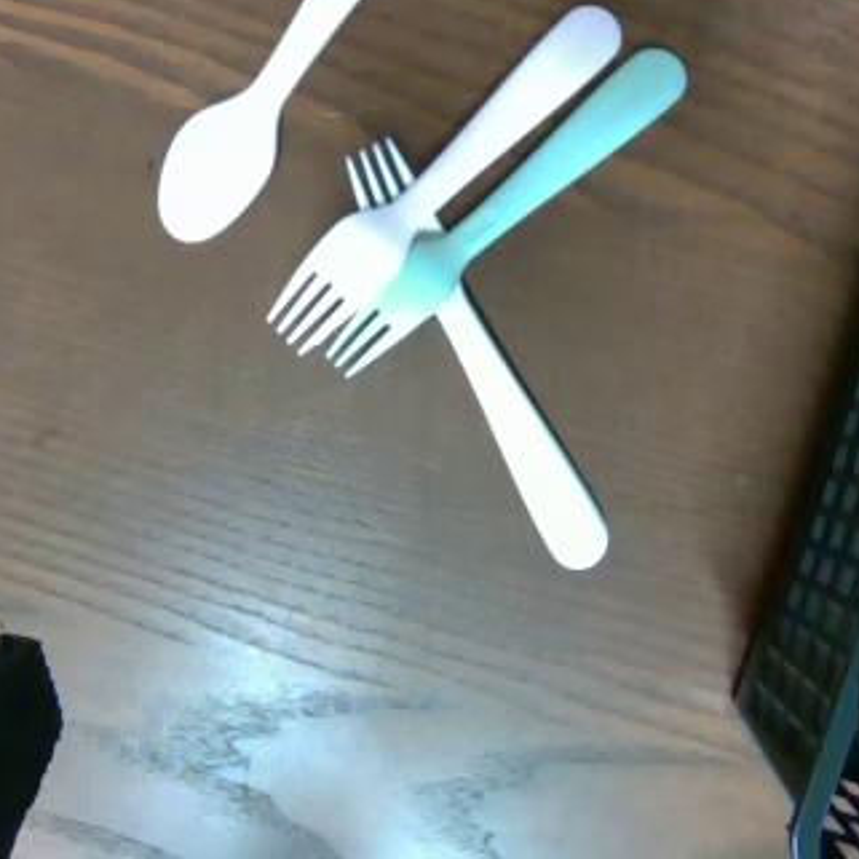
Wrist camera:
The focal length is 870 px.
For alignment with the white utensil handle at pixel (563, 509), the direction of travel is right.
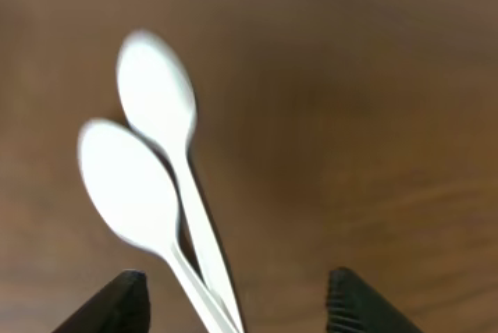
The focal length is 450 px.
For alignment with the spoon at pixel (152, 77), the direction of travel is left.
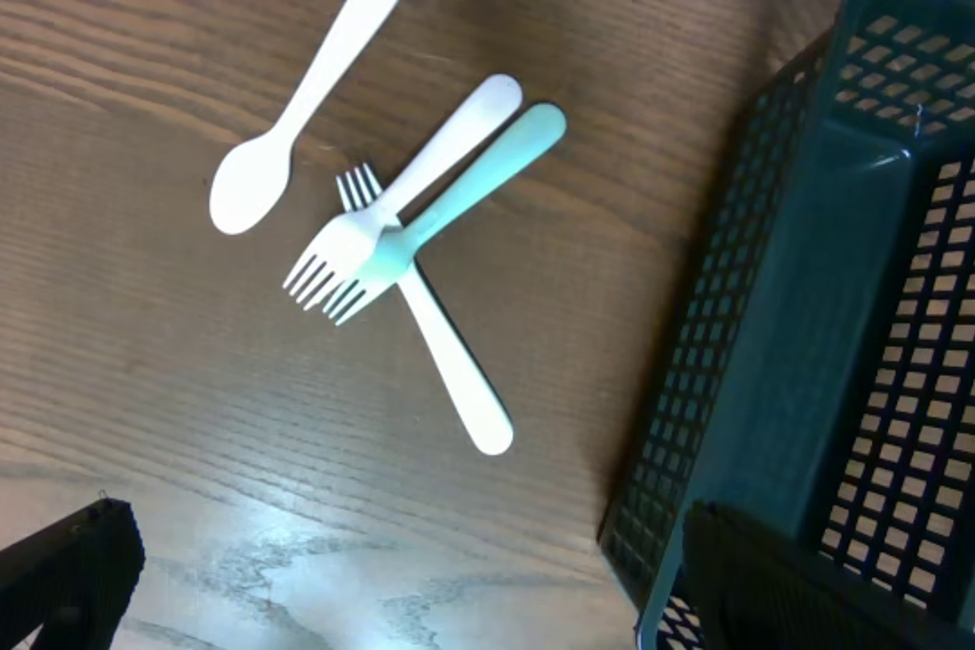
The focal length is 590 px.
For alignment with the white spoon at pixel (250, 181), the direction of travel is left.
